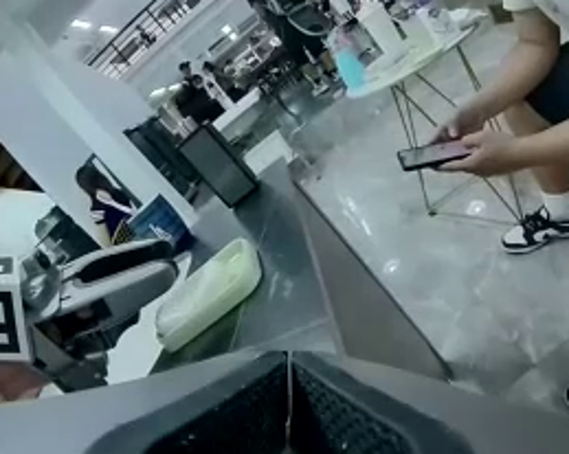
> Point (9,137) — depth, in cm?
260.5 centimeters
> What's the camera's distance to point (482,49), in cm?
223.3 centimeters
> What's the range from the camera to point (82,281), in cm?
29.2 centimeters
> Need to know the nearer one: point (121,172) or point (521,251).
point (521,251)
